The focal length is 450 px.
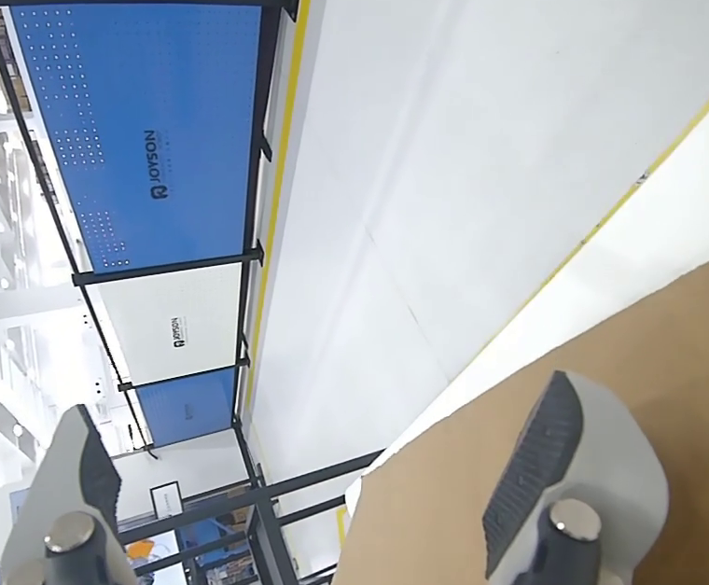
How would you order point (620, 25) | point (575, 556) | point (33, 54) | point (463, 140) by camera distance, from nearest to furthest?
point (575, 556) → point (620, 25) → point (463, 140) → point (33, 54)

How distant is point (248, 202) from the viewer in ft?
8.29

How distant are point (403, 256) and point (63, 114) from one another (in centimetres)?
150.1

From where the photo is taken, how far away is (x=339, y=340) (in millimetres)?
2083

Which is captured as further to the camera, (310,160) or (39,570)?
(310,160)

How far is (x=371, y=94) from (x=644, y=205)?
4.781 feet

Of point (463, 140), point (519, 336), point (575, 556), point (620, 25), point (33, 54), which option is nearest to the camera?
point (575, 556)

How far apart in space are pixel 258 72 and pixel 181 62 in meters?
0.33

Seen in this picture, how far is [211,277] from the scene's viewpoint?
279.8 centimetres

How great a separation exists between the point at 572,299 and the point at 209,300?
2.90 metres

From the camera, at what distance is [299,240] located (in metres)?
2.27

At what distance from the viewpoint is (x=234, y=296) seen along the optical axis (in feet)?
9.80

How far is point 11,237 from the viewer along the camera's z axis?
5.26 meters

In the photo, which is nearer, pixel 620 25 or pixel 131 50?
pixel 620 25

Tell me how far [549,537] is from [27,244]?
6.53m

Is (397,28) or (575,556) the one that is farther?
(397,28)

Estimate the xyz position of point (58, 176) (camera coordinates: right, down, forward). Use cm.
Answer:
(-132.9, -51.0, 202.0)

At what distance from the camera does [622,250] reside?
22.4cm

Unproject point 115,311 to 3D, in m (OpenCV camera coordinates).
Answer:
(-1.466, 0.133, 2.694)

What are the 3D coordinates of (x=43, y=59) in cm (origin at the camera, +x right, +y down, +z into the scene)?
(-114.2, -85.5, 167.9)

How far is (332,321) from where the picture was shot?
210.6 cm

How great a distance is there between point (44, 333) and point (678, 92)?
5.84m

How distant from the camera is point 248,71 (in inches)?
80.47
